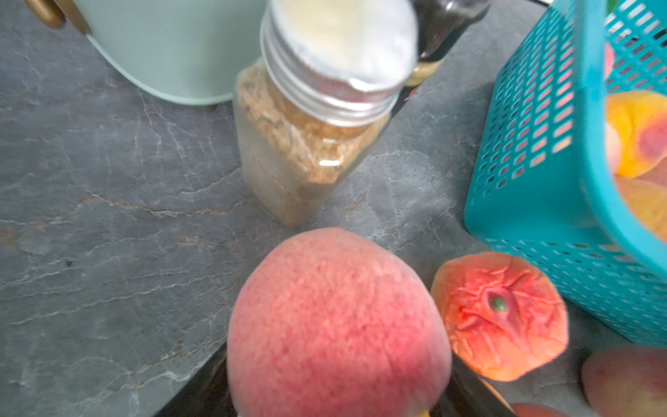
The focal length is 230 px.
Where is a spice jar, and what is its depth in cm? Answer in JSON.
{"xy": [316, 96], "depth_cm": 5.8}
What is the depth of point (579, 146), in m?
0.100
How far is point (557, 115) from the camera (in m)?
0.135
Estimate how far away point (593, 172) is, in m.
0.093
